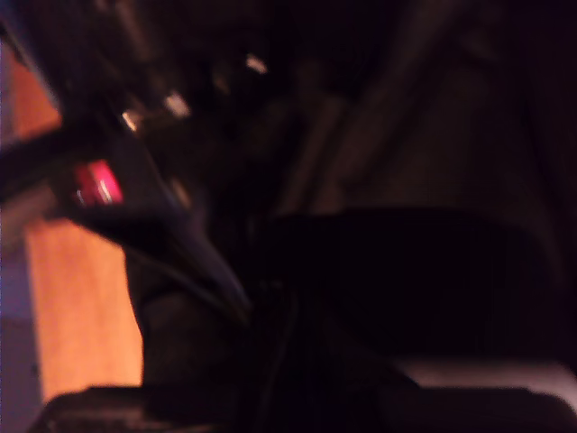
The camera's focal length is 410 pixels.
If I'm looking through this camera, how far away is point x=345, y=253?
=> 0.217m
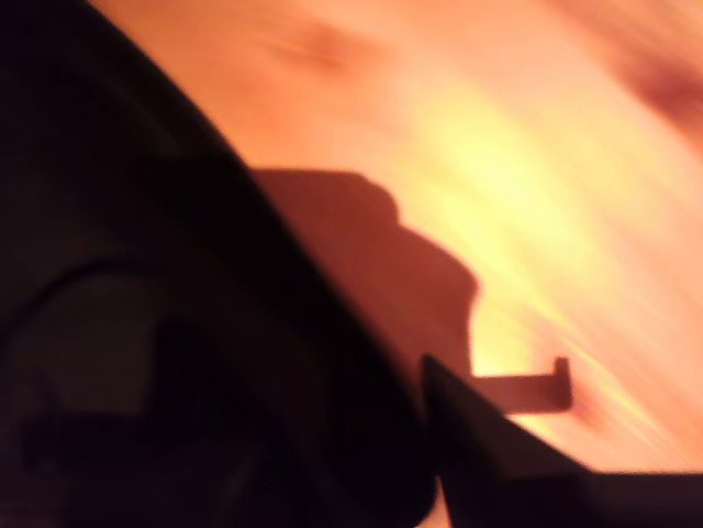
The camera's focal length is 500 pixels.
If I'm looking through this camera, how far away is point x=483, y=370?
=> 0.196m
